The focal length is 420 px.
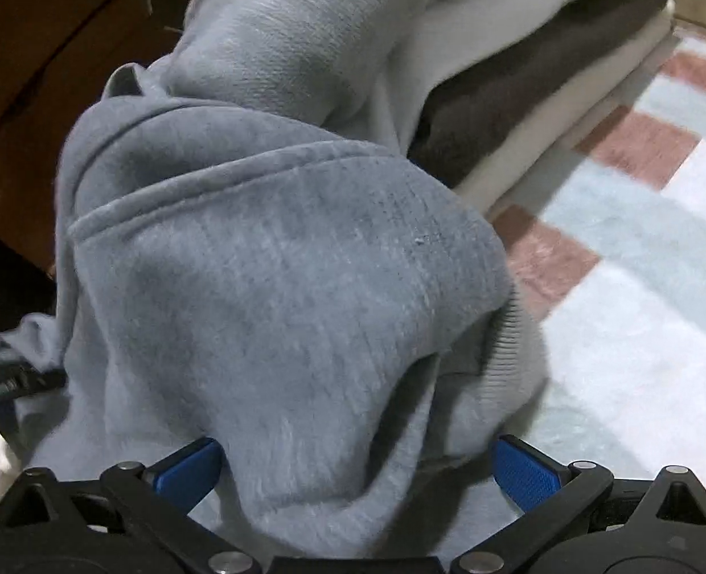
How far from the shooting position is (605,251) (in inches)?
8.26

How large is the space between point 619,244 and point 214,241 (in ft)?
0.695

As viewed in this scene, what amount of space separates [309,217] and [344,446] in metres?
0.063

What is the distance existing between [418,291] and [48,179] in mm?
603

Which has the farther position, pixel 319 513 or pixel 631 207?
pixel 631 207

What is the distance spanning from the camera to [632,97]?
26.4 cm

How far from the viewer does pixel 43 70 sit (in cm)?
39.2

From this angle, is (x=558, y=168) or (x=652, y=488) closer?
(x=652, y=488)

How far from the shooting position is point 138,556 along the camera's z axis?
0.048 m

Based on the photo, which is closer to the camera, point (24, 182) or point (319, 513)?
point (319, 513)

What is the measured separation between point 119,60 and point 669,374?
660mm

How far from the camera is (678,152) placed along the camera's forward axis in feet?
0.713

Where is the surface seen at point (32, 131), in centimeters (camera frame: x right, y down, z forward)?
(-43.4, -23.0, 42.9)

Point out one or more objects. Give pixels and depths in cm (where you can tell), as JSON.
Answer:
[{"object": "ribbed cuff", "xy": [508, 341]}, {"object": "sweatshirt", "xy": [275, 290]}, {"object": "striped rug", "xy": [673, 233], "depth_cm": 19.3}]

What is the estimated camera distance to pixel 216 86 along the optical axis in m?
0.135

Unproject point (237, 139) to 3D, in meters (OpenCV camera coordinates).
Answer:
(-0.034, -0.045, 0.119)

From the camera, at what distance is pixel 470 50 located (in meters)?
0.177

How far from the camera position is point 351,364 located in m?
0.108
